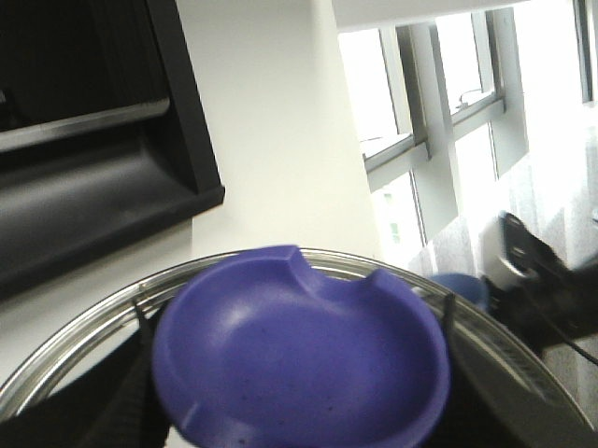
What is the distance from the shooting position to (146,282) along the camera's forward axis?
17.8 centimetres

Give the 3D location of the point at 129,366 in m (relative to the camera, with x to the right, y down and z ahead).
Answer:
(-0.033, 0.031, 0.089)

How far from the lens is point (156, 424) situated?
0.339ft

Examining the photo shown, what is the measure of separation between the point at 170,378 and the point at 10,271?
0.340 m

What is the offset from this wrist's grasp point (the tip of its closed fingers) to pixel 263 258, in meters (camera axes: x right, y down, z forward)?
(-0.009, -0.020, 0.000)

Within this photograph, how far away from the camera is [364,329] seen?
0.351 feet

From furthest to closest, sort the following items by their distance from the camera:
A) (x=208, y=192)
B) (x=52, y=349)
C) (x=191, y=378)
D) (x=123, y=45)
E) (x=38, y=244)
(x=208, y=192), (x=123, y=45), (x=38, y=244), (x=52, y=349), (x=191, y=378)

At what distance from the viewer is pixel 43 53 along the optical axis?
430mm

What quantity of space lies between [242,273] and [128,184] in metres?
0.389

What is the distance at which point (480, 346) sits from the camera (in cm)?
9.0

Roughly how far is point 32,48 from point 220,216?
277 millimetres

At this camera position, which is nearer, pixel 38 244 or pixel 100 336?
pixel 100 336

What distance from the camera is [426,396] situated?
9.0 centimetres

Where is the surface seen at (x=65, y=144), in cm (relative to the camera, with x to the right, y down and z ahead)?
(-22.3, -5.8, 44.3)

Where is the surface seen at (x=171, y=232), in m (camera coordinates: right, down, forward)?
(-0.152, 0.033, 0.548)

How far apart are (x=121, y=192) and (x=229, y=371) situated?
39.6 centimetres

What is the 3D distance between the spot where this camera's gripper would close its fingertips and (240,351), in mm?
18

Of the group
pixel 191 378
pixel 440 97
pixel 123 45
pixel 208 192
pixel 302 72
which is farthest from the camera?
pixel 440 97

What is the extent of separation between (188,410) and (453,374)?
0.054 meters

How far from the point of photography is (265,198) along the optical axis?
2.174ft

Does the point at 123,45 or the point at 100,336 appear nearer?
the point at 100,336

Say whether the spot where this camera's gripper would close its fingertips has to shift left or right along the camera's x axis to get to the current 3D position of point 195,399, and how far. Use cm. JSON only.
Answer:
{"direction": "left", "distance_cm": 1.9}

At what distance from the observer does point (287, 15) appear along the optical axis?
0.682 metres

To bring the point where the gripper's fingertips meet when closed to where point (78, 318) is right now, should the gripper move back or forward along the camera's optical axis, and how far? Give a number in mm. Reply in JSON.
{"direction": "forward", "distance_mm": 47}

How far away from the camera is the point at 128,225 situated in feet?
1.442

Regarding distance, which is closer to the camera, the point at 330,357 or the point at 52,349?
the point at 330,357

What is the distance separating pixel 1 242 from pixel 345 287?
35.8 cm
